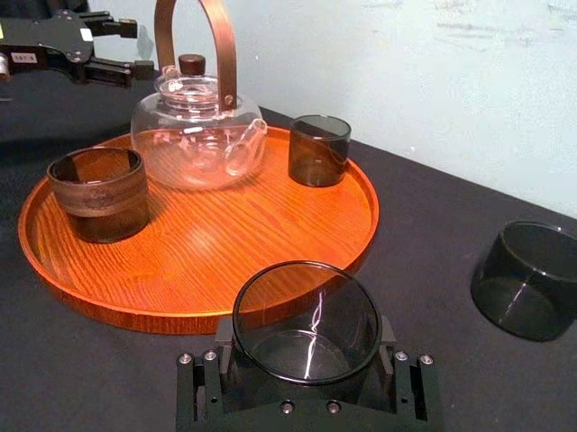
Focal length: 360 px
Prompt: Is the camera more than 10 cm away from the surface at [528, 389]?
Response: Yes.

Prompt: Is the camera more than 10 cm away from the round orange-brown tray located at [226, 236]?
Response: Yes.

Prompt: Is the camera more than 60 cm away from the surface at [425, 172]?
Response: No.

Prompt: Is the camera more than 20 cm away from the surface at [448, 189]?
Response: Yes.

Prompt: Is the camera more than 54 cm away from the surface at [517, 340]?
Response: No.

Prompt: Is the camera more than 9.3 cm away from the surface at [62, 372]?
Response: Yes.

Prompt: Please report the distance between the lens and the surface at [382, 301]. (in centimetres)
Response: 26.6

